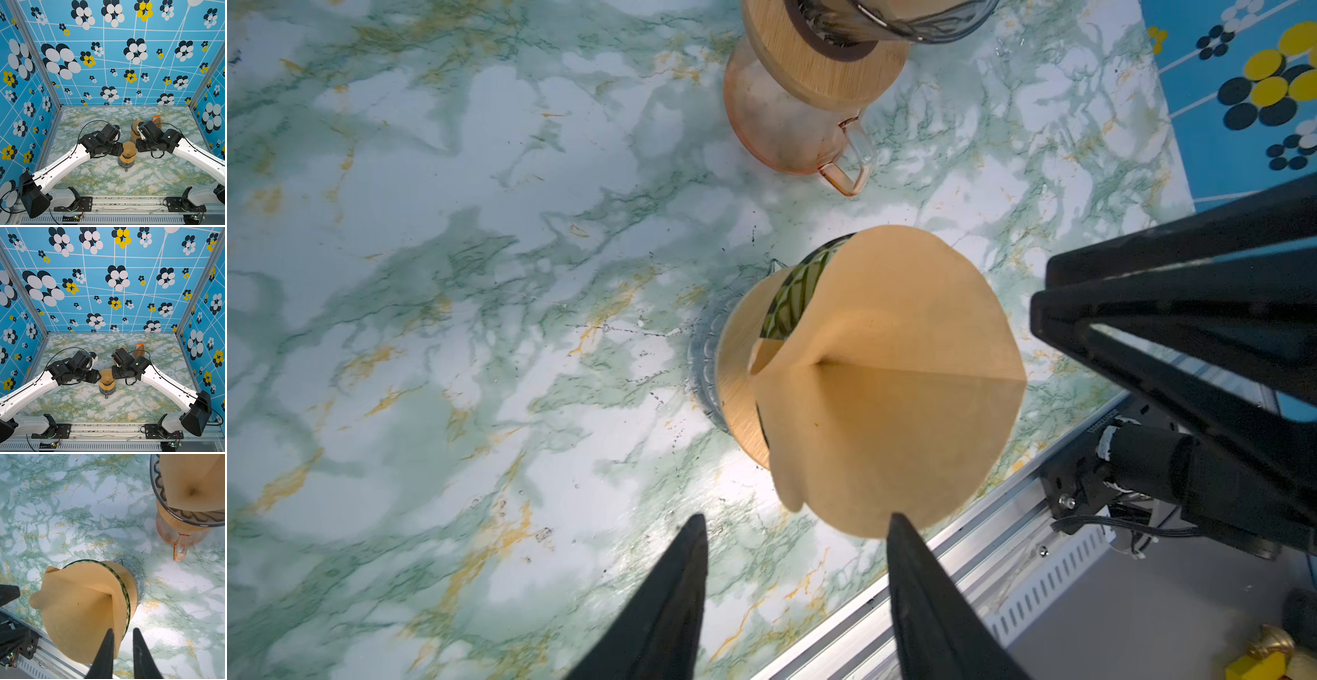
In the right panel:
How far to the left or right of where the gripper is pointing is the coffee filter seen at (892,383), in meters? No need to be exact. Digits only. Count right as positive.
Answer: 0.05
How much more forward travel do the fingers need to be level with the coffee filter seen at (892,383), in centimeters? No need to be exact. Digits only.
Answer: 8
